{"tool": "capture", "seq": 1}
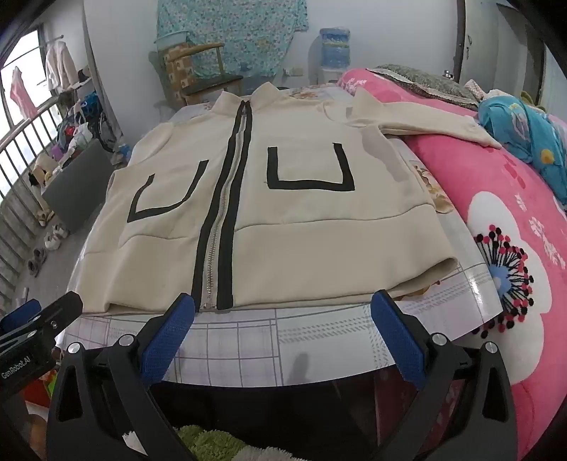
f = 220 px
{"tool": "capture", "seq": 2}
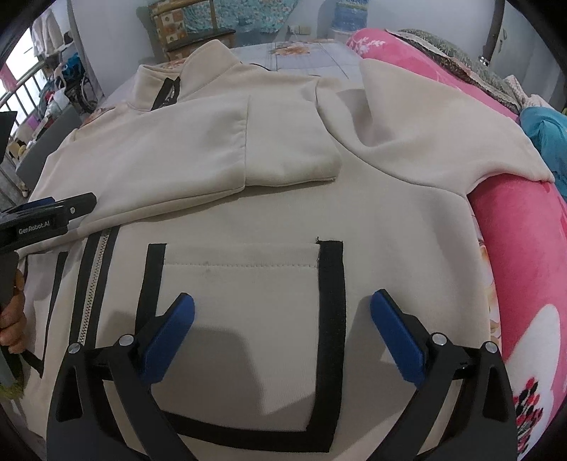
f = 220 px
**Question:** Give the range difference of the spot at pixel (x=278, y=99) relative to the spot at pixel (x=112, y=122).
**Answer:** -4.3 cm

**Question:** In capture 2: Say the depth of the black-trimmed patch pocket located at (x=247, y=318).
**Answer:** 10.2 cm

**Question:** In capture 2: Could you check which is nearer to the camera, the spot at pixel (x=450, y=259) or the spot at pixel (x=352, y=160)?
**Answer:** The spot at pixel (x=450, y=259)

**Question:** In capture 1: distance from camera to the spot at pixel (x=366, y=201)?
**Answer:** 24.9 cm

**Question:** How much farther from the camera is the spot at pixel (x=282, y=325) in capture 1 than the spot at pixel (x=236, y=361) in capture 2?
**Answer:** 8.0 cm

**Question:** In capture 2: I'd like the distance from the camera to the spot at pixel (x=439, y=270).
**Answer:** 10.3 cm

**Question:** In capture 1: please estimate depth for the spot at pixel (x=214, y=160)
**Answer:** 33.5 cm

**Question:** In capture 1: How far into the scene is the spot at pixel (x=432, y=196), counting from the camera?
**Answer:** 23.0 cm

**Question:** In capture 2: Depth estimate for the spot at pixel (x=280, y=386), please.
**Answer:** 8.7 cm

